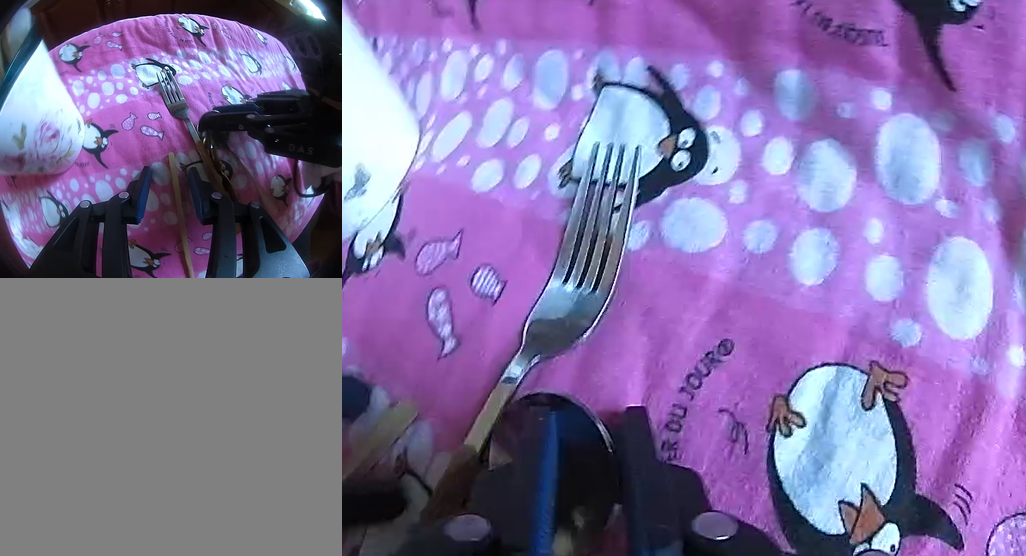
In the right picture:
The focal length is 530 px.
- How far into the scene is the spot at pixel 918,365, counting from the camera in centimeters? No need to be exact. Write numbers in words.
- Eleven centimetres
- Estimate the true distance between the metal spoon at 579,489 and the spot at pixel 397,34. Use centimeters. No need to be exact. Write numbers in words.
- Twenty-six centimetres
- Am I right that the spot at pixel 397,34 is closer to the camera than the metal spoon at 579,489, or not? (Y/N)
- N
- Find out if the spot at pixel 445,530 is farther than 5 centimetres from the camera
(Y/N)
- Y
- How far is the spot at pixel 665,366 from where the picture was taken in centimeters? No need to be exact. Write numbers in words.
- Thirteen centimetres
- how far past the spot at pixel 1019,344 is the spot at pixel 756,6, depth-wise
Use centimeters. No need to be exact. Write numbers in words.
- Four centimetres
